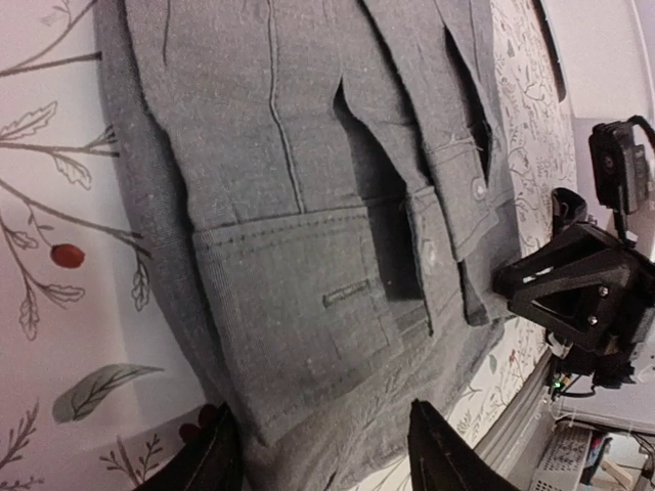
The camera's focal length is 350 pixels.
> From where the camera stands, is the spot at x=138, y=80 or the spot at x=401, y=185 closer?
The spot at x=138, y=80.
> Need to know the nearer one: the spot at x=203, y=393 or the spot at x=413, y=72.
The spot at x=203, y=393.
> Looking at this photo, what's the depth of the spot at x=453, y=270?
141 millimeters.
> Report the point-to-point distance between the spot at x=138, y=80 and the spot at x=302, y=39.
52 millimeters.
